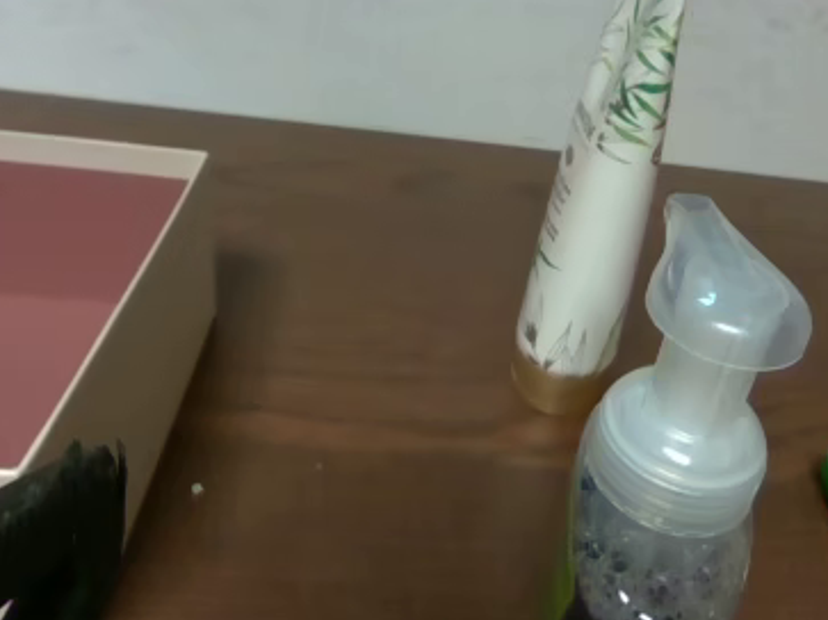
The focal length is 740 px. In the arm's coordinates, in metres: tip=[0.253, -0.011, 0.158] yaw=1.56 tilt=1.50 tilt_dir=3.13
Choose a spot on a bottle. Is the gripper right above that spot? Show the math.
Bottle: pixel (671, 447)
Spot straight below the gripper: below the picture
Error right in the picture ≈ 0.045 m
Error up in the picture ≈ 0.057 m
Picture right, in the arm's axes = (cos(yaw), sin(yaw)) = (cos(1.56), sin(1.56)) = (0.011, 1.000)
Picture up, in the arm's axes = (-sin(yaw), cos(yaw)) = (-1.000, 0.011)
Move = error right × picture right + error up × picture up = 0.045 × (0.011, 1.000) + 0.057 × (-1.000, 0.011) = (-0.057, 0.046) m
Goal = tip + move = (0.253, -0.011) + (-0.057, 0.046) = (0.196, 0.035) m
Length of the move = √((-0.057)² + 0.046²) = 0.073 m
Lined up (within 0.02 m)? 0.073 ≥ 0.02, so no
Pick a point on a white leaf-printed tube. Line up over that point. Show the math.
White leaf-printed tube: pixel (571, 320)
Spot straight below the gripper: below the picture
Error right in the picture ≈ 0.046 m
Error up in the picture ≈ 0.204 m
Picture right, in the arm's axes = (cos(yaw), sin(yaw)) = (cos(1.56), sin(1.56)) = (0.011, 1.000)
Picture up, in the arm's axes = (-sin(yaw), cos(yaw)) = (-1.000, 0.011)
Move = error right × picture right + error up × picture up = 0.046 × (0.011, 1.000) + 0.204 × (-1.000, 0.011) = (-0.203, 0.048) m
Goal = tip + move = (0.253, -0.011) + (-0.203, 0.048) = (0.050, 0.037) m
Length of the move = √((-0.203)² + 0.048²) = 0.209 m
Lined up before moving (within 0.02 m)? 0.209 ≥ 0.02, so no
